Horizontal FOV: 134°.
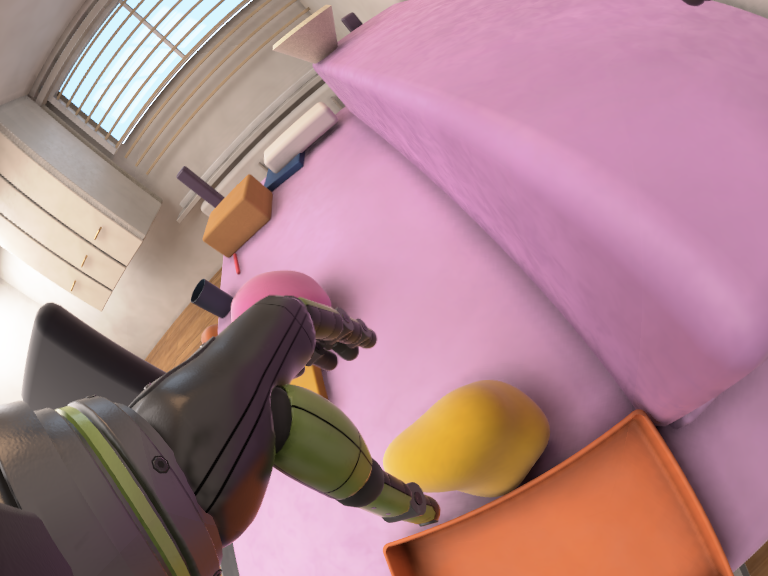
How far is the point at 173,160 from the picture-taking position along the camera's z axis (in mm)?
2343

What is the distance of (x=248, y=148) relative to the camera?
2.552 metres

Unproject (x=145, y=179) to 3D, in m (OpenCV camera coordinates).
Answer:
(-2.170, -0.987, 2.331)

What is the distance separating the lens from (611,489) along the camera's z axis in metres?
0.221

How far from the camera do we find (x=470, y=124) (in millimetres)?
235

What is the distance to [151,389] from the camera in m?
0.068

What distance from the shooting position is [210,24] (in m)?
1.698

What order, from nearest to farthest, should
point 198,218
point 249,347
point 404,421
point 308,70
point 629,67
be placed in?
point 249,347 → point 629,67 → point 404,421 → point 308,70 → point 198,218

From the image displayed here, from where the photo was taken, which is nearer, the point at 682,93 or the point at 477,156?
the point at 682,93

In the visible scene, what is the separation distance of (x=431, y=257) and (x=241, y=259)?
2.214 ft

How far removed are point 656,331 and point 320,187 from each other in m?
0.855

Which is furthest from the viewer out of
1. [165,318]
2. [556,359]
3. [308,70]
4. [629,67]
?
[165,318]

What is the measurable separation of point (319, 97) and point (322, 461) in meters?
2.552

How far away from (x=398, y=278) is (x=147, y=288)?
3.661m

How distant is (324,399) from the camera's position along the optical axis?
102 mm

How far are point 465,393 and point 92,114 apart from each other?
329.2 centimetres

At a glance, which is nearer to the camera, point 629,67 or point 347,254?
point 629,67

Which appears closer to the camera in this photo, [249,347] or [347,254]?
[249,347]

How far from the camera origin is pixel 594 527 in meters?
0.210

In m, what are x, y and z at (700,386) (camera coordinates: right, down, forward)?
(0.170, 0.053, 0.112)

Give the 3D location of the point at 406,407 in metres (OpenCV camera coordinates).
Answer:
(0.029, 0.155, 0.407)

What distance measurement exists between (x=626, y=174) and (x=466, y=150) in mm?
154

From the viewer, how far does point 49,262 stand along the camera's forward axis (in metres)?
1.662
